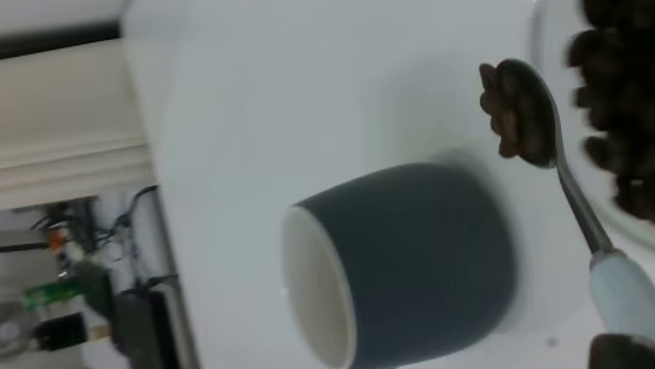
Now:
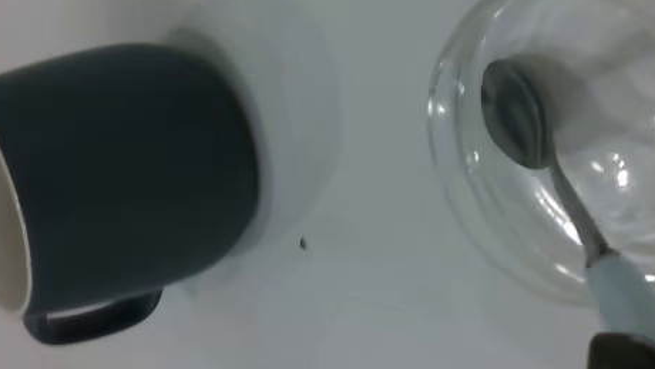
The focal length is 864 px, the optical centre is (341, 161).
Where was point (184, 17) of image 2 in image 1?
[465, 144]
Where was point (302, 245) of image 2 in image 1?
[550, 343]
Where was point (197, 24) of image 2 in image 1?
[476, 153]
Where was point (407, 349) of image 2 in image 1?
out of view
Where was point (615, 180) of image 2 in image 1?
out of view
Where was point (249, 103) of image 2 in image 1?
[516, 226]
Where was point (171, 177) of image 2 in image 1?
[453, 288]
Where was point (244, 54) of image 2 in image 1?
[516, 189]
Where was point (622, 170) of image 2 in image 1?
out of view
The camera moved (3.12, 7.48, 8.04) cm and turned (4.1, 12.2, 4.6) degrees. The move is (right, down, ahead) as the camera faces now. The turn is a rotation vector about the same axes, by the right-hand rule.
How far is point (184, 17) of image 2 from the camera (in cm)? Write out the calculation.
Same point in image 1: (465, 144)
Lens distortion: small
With the camera's turn undone = (465, 144) rotated by (-4.1, -12.2, -4.6) degrees = (281, 203)
Disparity in y = 203 − 17 = 186 px
Pixels from centre = 203 − 161 = 42 px
Depth = (focal length × move down − pixels from centre × move ahead) ÷ disparity = (864 × 7.48 − 42 × 8.04) ÷ 186 = (6462.72 − 337.68) ÷ 186 = 6125.04 ÷ 186 = 32.9 cm
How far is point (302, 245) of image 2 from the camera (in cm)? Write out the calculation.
Same point in image 1: (550, 343)
Lens distortion: small
With the camera's turn undone = (550, 343) rotated by (-4.1, -12.2, -4.6) degrees = (380, 392)
Disparity in y = 392 − 245 = 147 px
Pixels from centre = 392 − 161 = 231 px
Depth = (focal length × move down − pixels from centre × move ahead) ÷ disparity = (864 × 7.48 − 231 × 8.04) ÷ 147 = (6462.72 − 1857.24) ÷ 147 = 4605.48 ÷ 147 = 31.3 cm
